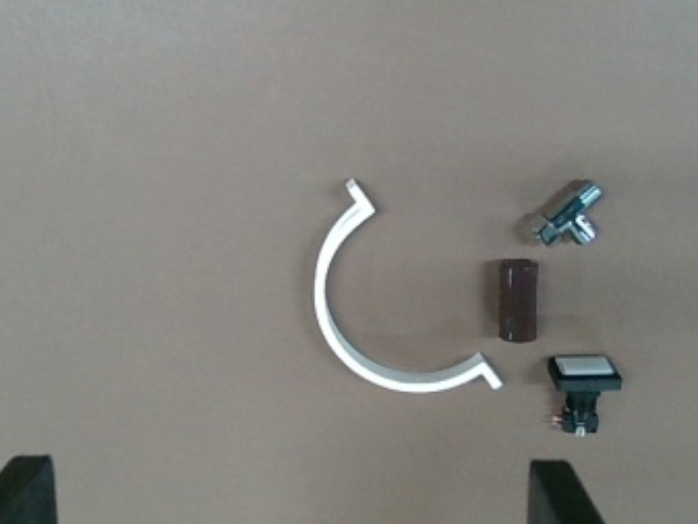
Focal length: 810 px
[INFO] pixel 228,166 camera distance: 24.4 inches.
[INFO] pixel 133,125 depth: 24.0 inches.
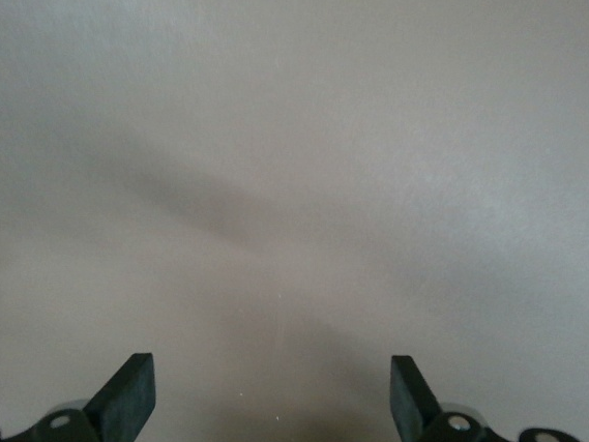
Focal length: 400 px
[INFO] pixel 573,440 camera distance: 3.8 inches.
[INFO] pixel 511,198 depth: 10.8 inches.
